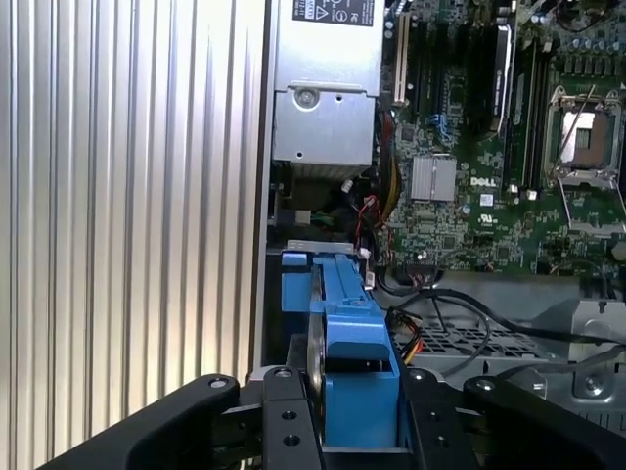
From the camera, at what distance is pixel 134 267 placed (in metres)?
0.418

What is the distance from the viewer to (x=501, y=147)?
39.4 centimetres

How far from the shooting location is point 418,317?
16.16 inches

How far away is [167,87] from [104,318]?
0.258 metres

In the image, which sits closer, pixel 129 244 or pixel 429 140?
pixel 429 140

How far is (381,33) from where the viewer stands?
0.783 ft

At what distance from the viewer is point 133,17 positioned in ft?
1.288

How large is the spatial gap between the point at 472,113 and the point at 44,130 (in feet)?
1.429

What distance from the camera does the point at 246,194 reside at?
41.2cm

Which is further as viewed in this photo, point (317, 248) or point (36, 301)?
point (36, 301)

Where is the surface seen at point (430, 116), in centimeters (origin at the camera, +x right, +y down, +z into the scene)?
(11.8, -12.5, 38.8)

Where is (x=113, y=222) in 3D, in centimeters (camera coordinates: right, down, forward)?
(-21.5, -1.8, 41.3)

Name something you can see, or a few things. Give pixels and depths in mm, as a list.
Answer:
- disk [356,333]: 116 mm

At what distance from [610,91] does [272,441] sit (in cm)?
48.2

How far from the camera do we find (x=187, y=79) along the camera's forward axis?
15.83 inches

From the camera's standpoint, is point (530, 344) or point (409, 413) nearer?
point (409, 413)

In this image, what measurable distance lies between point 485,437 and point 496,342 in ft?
0.961

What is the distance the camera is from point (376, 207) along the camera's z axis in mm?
334
